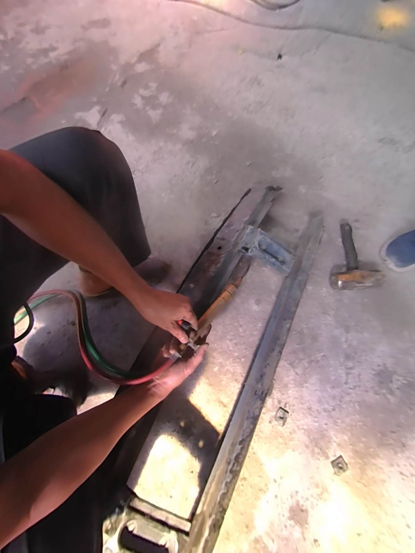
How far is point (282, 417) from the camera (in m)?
0.589
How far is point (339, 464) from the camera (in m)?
0.556
